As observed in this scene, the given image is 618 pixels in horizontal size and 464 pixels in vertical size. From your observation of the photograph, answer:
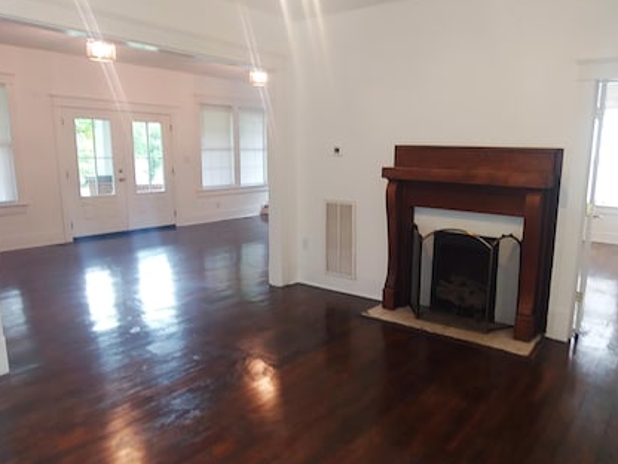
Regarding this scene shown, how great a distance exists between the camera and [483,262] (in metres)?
3.80

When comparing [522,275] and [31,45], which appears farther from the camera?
[31,45]

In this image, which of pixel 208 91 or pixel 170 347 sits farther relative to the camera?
pixel 208 91

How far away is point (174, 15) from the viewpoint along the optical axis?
154 inches

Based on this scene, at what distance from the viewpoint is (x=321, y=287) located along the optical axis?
5104 mm

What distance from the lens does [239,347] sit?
362cm

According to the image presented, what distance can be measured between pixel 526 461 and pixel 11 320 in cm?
417

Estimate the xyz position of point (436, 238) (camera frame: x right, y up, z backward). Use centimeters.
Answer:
(114, -6, -404)

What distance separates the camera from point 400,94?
166 inches

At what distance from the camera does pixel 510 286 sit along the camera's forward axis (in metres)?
3.75

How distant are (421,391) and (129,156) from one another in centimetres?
682

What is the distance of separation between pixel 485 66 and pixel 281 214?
253cm

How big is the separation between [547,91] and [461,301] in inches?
73.0

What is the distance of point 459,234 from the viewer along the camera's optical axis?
3877 millimetres

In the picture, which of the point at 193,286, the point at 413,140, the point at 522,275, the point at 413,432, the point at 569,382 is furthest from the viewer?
the point at 193,286

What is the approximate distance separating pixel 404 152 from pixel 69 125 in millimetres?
5540

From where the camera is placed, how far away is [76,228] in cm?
766

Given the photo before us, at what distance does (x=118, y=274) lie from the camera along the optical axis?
18.7 feet

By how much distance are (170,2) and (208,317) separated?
2649 millimetres

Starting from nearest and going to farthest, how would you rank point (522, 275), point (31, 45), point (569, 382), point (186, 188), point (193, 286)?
point (569, 382)
point (522, 275)
point (193, 286)
point (31, 45)
point (186, 188)

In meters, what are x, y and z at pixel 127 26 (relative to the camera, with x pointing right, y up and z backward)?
(-1.34, 1.54, -3.65)

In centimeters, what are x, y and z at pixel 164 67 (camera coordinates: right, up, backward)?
(-242, 279, -822)

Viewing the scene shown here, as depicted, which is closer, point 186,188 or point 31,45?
point 31,45
